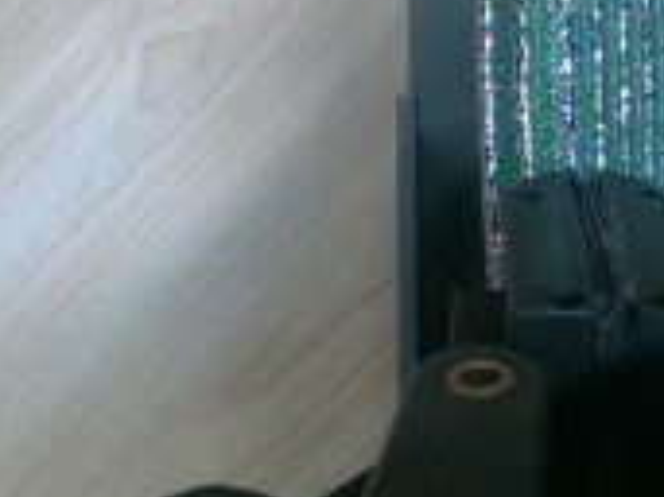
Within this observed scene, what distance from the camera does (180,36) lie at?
0.592 ft

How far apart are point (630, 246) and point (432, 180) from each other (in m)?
0.084

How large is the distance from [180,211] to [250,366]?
35 millimetres

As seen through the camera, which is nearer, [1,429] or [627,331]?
[627,331]

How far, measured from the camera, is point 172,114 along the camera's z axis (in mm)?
180

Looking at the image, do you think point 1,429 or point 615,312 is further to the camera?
point 1,429

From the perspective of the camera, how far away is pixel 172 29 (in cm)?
18.1

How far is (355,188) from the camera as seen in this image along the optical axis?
0.578 feet

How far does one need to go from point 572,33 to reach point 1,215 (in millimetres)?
119

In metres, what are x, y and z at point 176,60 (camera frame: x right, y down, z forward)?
(-0.031, -0.039, 0.180)

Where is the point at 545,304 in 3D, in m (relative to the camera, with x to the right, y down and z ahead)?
(0.021, 0.006, 0.080)

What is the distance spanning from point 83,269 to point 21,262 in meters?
0.012

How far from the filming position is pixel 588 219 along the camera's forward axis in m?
0.102

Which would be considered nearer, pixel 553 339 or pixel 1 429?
pixel 553 339

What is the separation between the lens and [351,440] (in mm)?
176

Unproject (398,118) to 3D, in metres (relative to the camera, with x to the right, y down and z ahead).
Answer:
(0.013, -0.026, 0.169)

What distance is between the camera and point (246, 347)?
179mm

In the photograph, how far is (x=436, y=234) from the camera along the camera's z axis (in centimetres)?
17.0

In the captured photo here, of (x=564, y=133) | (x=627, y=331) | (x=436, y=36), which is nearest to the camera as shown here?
(x=627, y=331)

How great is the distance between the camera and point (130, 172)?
18.1cm

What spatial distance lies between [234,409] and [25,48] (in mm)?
84

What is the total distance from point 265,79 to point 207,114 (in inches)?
0.54

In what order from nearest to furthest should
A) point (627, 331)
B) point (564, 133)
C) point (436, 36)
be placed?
point (627, 331)
point (564, 133)
point (436, 36)
